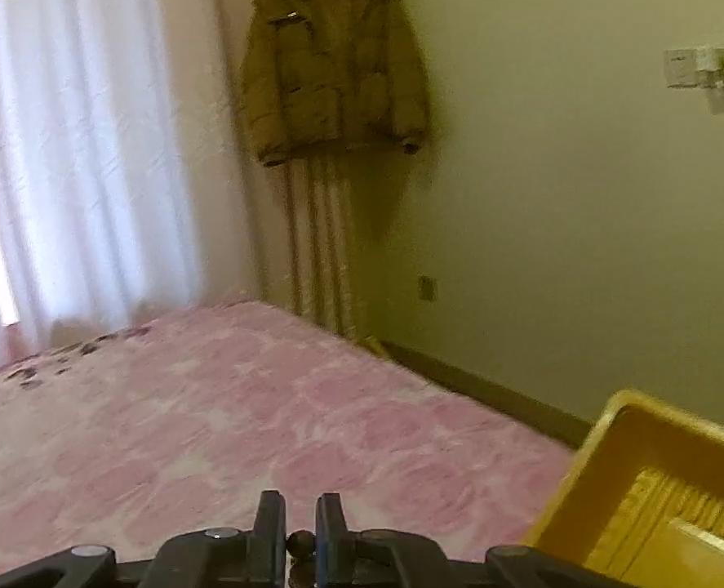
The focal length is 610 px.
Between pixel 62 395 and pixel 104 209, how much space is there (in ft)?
2.927

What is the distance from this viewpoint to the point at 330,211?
2091mm

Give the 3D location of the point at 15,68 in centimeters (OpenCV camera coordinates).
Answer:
(-98.5, -68.9, 148.5)

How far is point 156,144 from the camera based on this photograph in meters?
1.775

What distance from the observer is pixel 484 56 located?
1.683 metres

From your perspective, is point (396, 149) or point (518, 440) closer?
point (518, 440)

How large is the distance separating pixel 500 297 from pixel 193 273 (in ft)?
3.210

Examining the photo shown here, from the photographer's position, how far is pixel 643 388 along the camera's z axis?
1.501m

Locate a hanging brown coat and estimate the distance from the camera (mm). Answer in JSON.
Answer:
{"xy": [331, 60], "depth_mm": 1841}

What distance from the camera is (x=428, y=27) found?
184.1 cm

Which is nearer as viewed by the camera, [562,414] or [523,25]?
[523,25]

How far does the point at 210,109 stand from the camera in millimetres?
1836

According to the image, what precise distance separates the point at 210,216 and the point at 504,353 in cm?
103.7

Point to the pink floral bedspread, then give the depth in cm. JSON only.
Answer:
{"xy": [197, 428], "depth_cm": 83.0}

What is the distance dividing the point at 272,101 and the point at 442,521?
1.532 metres

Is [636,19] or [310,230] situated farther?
[310,230]

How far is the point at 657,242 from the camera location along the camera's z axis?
1373 millimetres

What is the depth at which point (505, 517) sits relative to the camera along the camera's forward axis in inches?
21.85

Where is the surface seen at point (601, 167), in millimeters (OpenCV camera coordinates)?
(617, -331, 1461)
